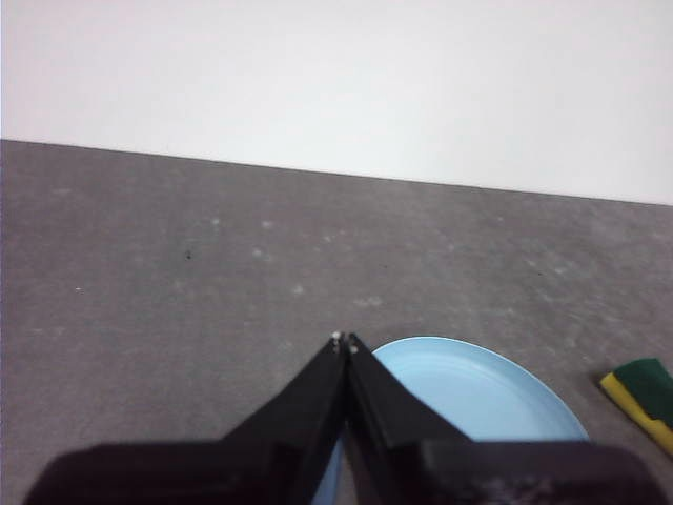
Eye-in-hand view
The camera sees the plate at [473, 392] at a depth of forty-three centimetres.
Comparing the sponge at [644, 395] with the surface at [476, 270], the object at greater depth is the surface at [476, 270].
The z-distance from the camera to the surface at [324, 376] is ten centimetres.
The surface at [133, 437] sits thirty-three centimetres from the camera.
In the real scene, the sponge at [644, 395] and the plate at [473, 392] are separated by sixteen centimetres, point to point.
